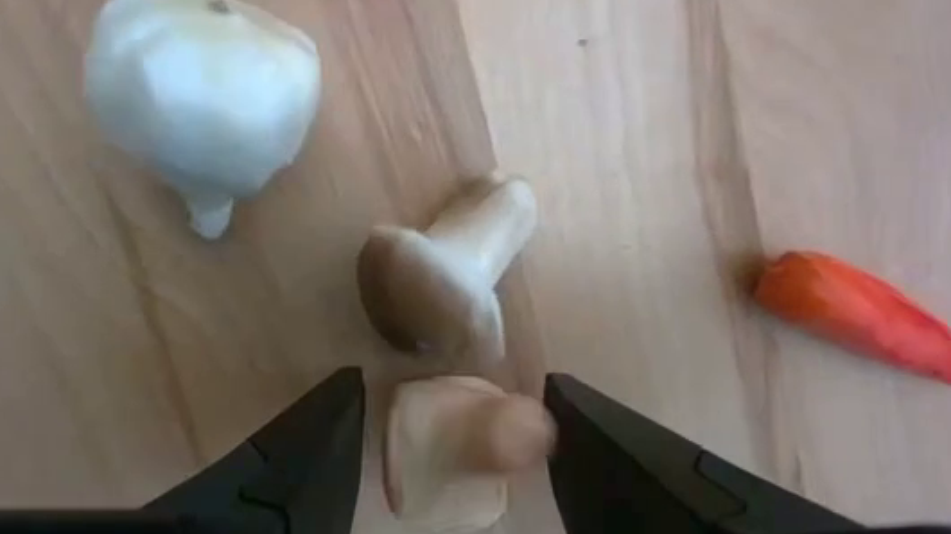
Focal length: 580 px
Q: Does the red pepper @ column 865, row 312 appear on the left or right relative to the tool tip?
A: right
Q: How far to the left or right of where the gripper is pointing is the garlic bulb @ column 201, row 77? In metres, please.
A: 0.038 to the left
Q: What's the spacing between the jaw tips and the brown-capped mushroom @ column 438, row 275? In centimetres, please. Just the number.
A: 2.6
